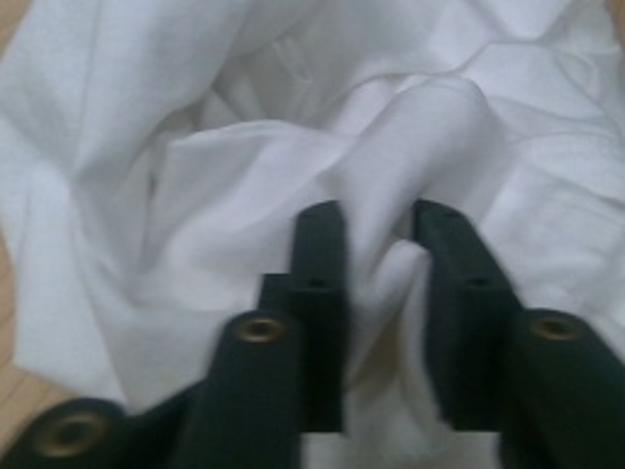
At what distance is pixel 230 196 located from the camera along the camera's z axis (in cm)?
12.4

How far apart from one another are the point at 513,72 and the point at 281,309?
97mm

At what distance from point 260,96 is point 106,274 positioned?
0.065 meters

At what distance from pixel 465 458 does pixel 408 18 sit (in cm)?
12.7

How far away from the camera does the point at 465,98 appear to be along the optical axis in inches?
4.34

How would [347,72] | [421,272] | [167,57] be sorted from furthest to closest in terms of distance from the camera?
1. [347,72]
2. [167,57]
3. [421,272]

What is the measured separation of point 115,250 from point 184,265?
1.6 centimetres

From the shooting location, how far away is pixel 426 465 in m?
0.098

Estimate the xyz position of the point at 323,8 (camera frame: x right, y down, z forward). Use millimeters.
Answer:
(3, -69, 158)

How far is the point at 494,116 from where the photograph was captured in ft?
0.395

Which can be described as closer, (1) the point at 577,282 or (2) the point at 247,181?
(1) the point at 577,282

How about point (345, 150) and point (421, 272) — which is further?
point (345, 150)

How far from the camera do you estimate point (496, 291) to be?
76 millimetres

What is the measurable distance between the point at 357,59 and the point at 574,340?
0.114 m

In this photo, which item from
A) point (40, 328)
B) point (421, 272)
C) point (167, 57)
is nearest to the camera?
point (421, 272)

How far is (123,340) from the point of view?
0.112 meters

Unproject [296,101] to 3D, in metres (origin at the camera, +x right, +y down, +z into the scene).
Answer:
(-0.005, -0.039, 0.155)

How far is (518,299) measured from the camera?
76 mm

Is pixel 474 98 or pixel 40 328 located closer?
pixel 474 98

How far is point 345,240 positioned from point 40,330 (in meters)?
0.091

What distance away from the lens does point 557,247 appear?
10.1 centimetres

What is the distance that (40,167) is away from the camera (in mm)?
153

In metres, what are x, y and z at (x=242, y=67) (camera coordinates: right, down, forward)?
(-0.019, -0.046, 0.145)
